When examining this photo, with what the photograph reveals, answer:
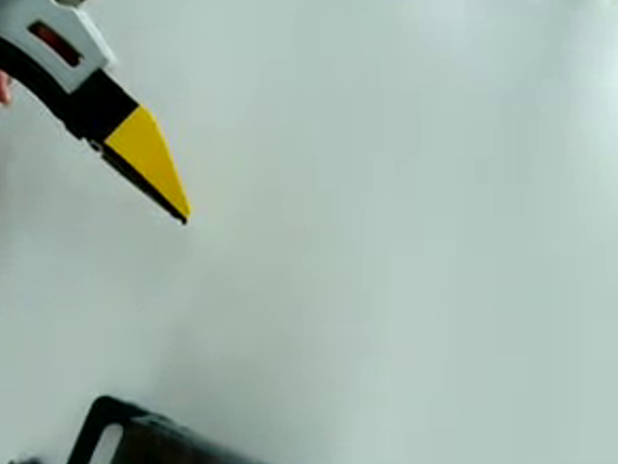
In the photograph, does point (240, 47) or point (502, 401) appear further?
point (240, 47)

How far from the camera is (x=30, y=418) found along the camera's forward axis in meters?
0.169

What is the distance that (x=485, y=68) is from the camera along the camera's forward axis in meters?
0.316

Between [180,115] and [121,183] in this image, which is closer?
[121,183]

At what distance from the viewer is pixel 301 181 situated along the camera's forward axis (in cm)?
24.3

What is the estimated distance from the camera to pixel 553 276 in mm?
239

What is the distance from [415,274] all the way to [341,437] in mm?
90

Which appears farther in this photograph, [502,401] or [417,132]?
[417,132]

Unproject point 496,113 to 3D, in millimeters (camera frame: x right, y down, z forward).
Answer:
(133, -89, 292)

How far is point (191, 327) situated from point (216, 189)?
0.076 meters

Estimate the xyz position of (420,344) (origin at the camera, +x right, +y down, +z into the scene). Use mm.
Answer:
(55, 51, 209)

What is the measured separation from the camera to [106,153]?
16.3 cm

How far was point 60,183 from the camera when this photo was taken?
0.229m

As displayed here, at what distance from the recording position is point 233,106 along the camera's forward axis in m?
0.264

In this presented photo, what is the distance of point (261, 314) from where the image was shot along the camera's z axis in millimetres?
206

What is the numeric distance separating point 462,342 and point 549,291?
0.231 feet

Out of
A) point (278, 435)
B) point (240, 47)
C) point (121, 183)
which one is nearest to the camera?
point (278, 435)

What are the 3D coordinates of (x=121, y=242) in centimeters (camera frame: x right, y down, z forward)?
(-9.4, 0.3, 21.6)

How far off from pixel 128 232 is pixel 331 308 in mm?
110

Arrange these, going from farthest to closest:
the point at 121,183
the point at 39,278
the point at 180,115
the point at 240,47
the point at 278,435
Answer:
the point at 240,47 > the point at 180,115 > the point at 121,183 > the point at 39,278 > the point at 278,435

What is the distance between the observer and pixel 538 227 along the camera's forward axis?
0.253m

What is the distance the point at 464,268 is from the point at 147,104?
205 millimetres

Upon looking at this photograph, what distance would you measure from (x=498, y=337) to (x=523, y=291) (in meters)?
0.034
